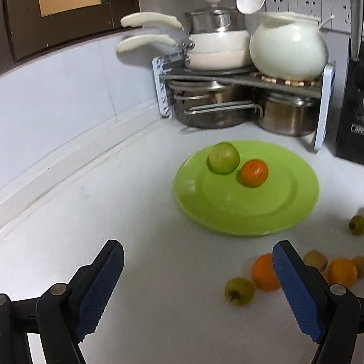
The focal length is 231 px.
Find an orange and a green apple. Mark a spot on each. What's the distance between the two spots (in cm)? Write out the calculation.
Orange: pixel (254, 173), depth ~ 33.1 cm
Green apple: pixel (223, 157), depth ~ 35.7 cm
Difference in the image plane ~ 5.0 cm
Depth difference = 35.7 - 33.1 = 2.6 cm
Distance = sqrt(difference in the image plane**2 + depth difference**2) = sqrt(5.0**2 + 2.6**2) = 5.6 cm
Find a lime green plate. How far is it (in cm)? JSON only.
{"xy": [275, 212], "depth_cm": 29.8}
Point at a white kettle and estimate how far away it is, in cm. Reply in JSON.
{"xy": [287, 44], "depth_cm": 31.8}
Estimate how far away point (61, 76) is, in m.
0.360
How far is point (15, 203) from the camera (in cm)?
34.2
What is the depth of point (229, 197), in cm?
33.7
